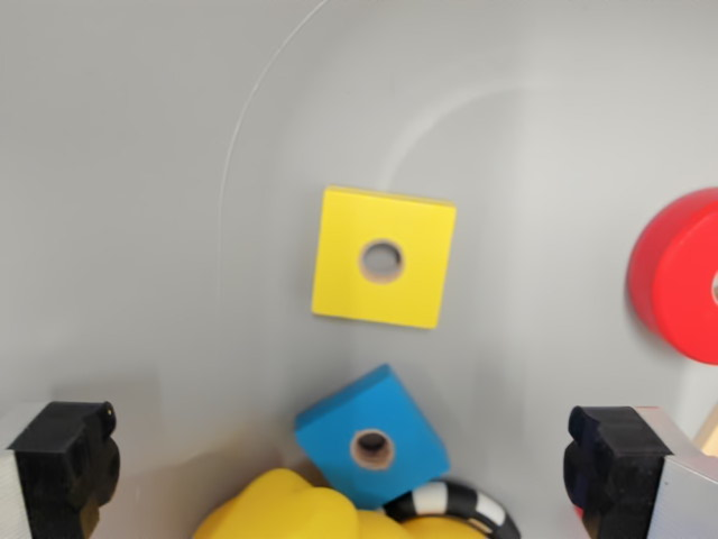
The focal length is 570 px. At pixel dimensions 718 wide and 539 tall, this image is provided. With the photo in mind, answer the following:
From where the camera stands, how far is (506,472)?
17.9 cm

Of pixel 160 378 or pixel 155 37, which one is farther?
pixel 160 378

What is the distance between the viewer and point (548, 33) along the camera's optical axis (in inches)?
5.70

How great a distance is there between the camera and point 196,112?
0.145 metres

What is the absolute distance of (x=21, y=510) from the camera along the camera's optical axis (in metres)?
0.092

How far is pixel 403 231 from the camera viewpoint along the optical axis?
149mm

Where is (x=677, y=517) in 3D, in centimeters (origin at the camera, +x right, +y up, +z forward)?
(4.8, -3.8, 8.8)

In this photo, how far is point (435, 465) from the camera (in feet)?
0.550

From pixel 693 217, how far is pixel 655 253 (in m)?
0.013

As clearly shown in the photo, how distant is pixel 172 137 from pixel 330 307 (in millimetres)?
60

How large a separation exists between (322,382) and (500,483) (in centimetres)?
6.6

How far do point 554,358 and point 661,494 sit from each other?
0.262 ft

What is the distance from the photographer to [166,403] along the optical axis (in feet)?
0.545

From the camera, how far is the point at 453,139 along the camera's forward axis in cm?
15.1

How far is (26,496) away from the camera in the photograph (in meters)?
0.092

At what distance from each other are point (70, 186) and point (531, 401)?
14.3cm

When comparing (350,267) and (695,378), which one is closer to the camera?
(350,267)

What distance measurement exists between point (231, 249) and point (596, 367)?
0.112m

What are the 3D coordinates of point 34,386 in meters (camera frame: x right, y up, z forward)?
(-0.094, -0.033, 0.162)

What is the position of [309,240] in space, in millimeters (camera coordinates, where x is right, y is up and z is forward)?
(-16, 8, 155)
